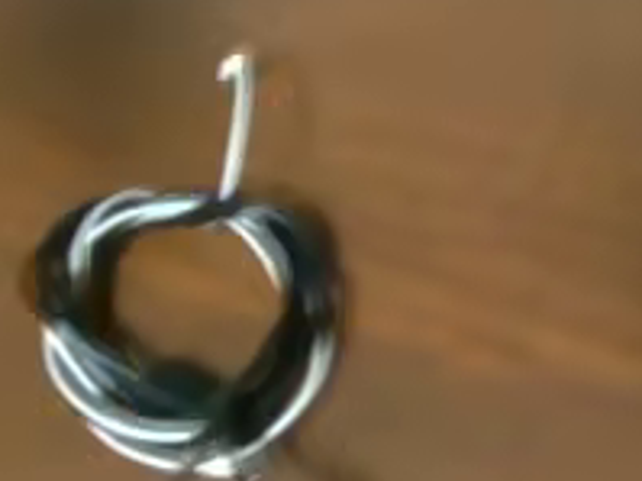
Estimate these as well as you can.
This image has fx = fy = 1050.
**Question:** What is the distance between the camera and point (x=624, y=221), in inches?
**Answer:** About 16.4 in.

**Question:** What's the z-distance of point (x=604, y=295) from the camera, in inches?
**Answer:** It's roughly 15.9 in from the lens.

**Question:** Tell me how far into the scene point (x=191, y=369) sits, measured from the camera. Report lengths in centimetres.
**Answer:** 42.5 cm.

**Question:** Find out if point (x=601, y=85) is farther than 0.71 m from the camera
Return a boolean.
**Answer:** false

